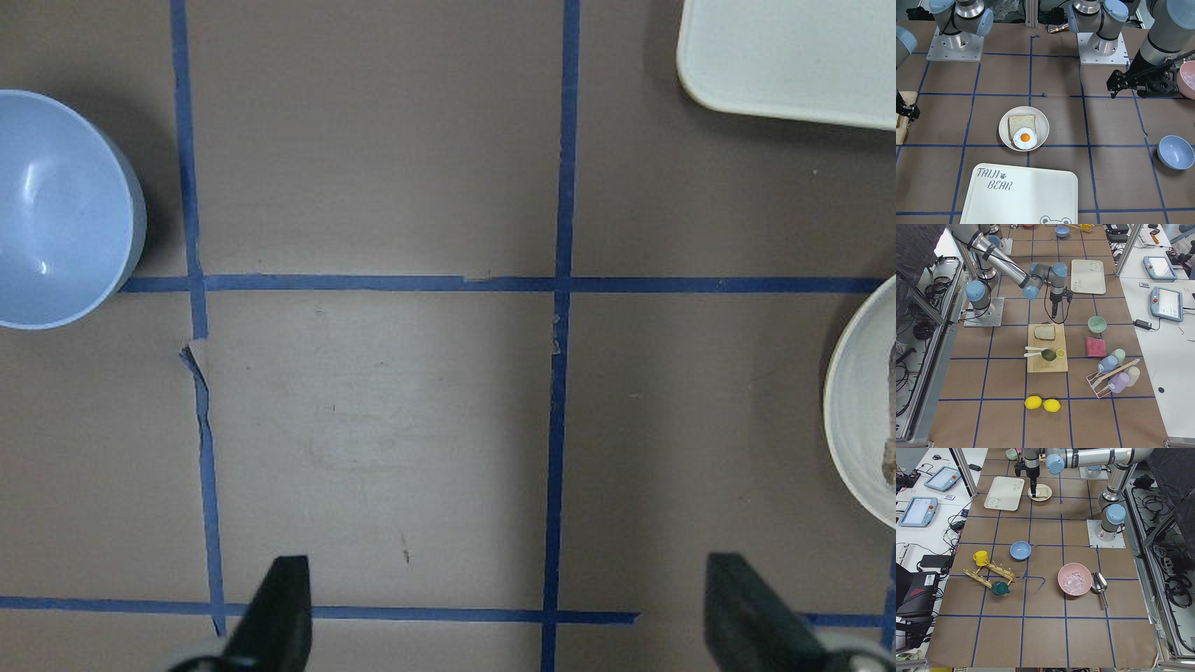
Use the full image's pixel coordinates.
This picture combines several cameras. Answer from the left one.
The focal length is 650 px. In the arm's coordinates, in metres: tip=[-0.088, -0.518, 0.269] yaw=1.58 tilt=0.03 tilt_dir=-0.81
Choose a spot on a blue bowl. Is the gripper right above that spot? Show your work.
Blue bowl: at (56, 209)
Spot straight below the gripper: (483, 368)
Offset right in the picture ≈ -0.274 m
Offset up in the picture ≈ 0.111 m
Picture right, in the arm's axes = (cos(yaw), sin(yaw)) = (cos(1.58), sin(1.58)) = (-0.009, 1.000)
Picture up, in the arm's axes = (-sin(yaw), cos(yaw)) = (-1.000, -0.009)
Move = offset right × picture right + offset up × picture up = -0.274 × (-0.009, 1.000) + 0.111 × (-1.000, -0.009) = (-0.109, -0.275) m
Target = tip + move = (-0.088, -0.518) + (-0.109, -0.275) = (-0.197, -0.793) m
Length of the move = √((-0.109)² + (-0.275)²) = 0.296 m
Lined up (within 0.02 m)? 0.296 ≥ 0.02, so no
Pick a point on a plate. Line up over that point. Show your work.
Plate: at (856, 421)
Spot straight below the gripper: (483, 368)
Offset right in the picture ≈ 0.242 m
Offset up in the picture ≈ -0.036 m
Picture right, in the arm's axes = (cos(yaw), sin(yaw)) = (cos(1.58), sin(1.58)) = (-0.009, 1.000)
Picture up, in the arm's axes = (-sin(yaw), cos(yaw)) = (-1.000, -0.009)
Move = offset right × picture right + offset up × picture up = 0.242 × (-0.009, 1.000) + (-0.036) × (-1.000, -0.009) = (0.034, 0.242) m
Target = tip + move = (-0.088, -0.518) + (0.034, 0.242) = (-0.054, -0.276) m
Length of the move = √(0.034² + 0.242²) = 0.244 m
Lined up to begin with (within 0.02 m)? 0.244 ≥ 0.02, so no
